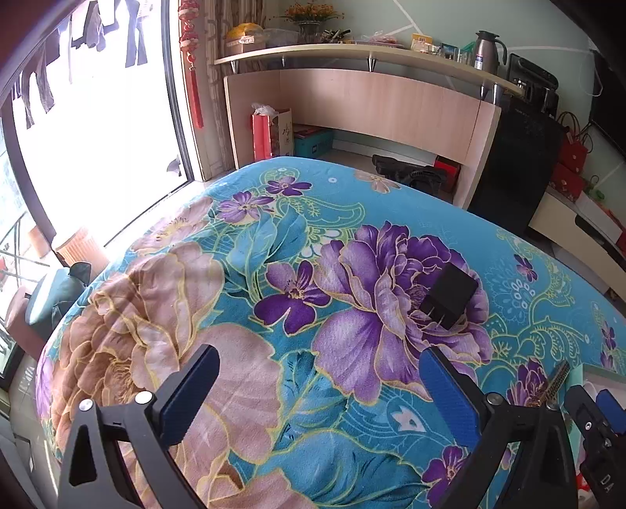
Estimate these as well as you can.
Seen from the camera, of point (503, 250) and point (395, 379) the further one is point (503, 250).
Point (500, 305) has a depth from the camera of 0.21 m.
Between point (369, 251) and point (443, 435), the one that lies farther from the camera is point (369, 251).
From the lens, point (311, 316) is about 0.20 m away.
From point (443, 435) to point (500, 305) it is 0.16 m.
